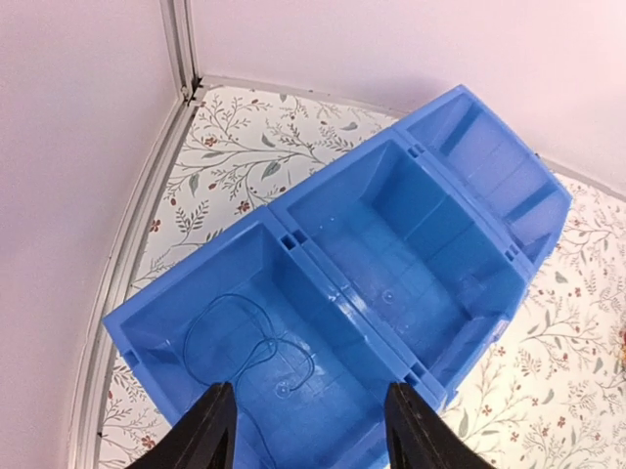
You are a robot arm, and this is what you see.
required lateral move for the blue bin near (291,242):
Left.
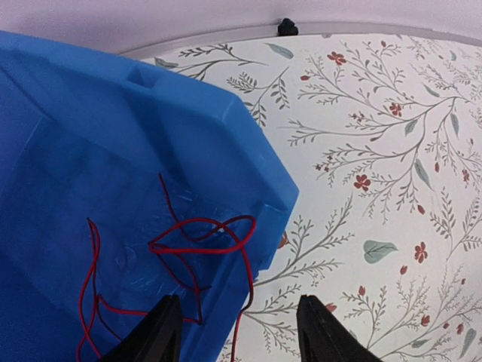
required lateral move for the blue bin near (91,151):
Left.
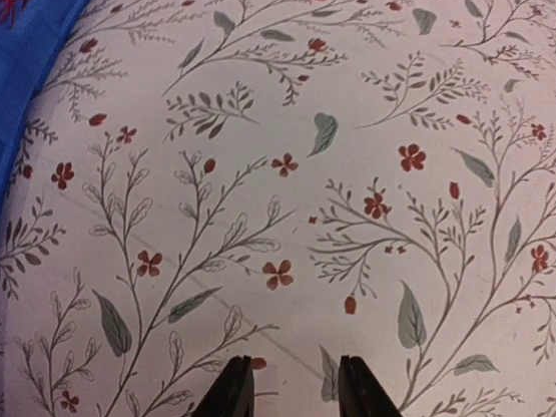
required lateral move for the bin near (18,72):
Left.
